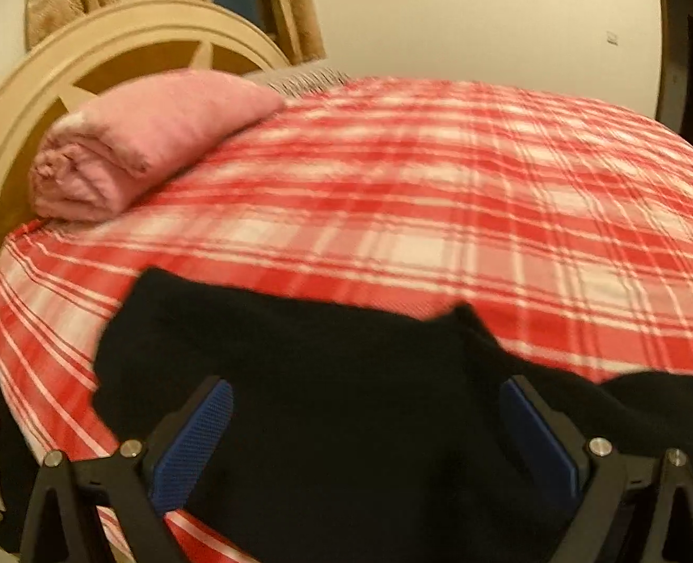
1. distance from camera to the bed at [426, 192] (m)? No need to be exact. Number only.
0.34
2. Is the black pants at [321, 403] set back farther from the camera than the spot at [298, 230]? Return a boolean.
False
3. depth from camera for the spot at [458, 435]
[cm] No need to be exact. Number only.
14
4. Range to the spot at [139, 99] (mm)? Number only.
419
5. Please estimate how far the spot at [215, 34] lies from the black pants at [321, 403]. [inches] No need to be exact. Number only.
57
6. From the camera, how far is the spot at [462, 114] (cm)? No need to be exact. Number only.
63
